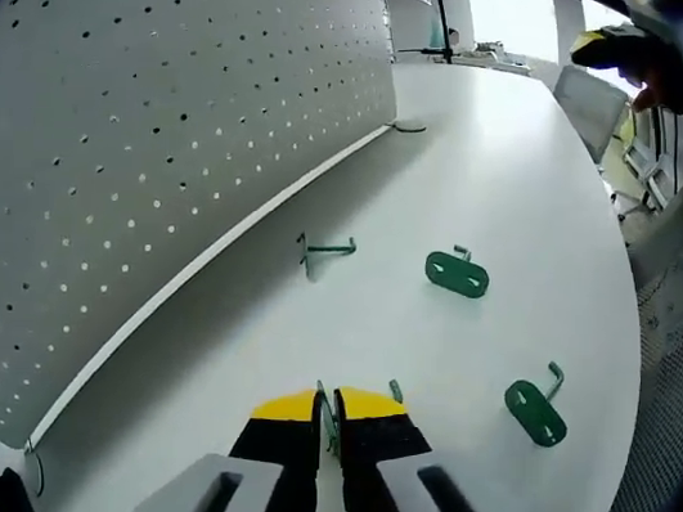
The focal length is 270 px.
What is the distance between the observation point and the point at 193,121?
0.173 meters

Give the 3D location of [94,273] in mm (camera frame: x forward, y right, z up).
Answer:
(142, -185, -12)

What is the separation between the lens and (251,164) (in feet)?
0.777

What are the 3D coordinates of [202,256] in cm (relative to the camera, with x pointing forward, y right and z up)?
(23.6, -13.2, 0.0)

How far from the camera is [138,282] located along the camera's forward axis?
17.8cm

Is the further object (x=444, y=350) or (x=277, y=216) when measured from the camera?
(x=277, y=216)

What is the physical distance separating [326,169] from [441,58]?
2167mm

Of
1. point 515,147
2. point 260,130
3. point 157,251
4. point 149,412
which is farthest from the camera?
point 515,147

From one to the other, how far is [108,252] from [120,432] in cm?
13.5

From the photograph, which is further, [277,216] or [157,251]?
[277,216]

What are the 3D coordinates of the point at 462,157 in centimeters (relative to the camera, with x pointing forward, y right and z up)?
(31.2, 15.8, 12.7)

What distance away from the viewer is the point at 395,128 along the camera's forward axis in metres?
0.416

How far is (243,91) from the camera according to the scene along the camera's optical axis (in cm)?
19.8

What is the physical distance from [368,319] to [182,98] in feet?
0.696

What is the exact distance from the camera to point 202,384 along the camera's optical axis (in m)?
0.143

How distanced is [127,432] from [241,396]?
0.098 metres

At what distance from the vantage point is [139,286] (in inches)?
7.05

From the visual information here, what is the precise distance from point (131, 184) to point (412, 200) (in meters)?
0.244

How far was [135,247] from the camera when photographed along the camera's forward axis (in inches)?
6.64

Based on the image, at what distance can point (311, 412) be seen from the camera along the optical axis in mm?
82

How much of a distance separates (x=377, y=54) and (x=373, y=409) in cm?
43.0

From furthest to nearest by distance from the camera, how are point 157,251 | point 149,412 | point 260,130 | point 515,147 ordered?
1. point 515,147
2. point 260,130
3. point 157,251
4. point 149,412

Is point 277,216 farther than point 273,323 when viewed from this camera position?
Yes
